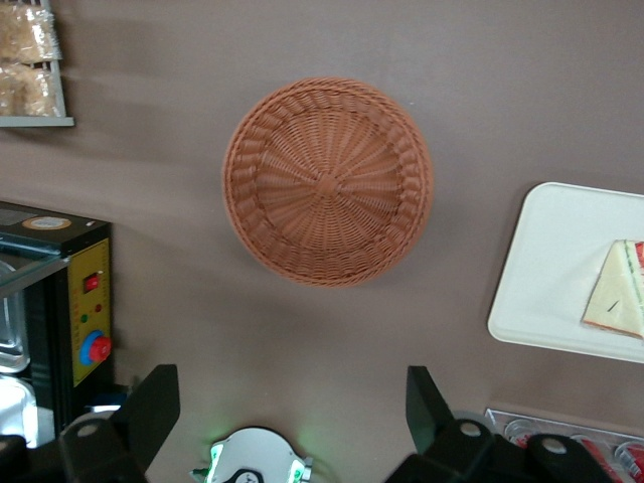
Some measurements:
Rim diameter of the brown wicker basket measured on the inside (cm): 27.4
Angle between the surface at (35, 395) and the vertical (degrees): 79
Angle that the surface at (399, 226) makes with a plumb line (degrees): 34
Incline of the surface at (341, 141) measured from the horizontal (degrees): 2
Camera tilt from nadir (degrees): 18
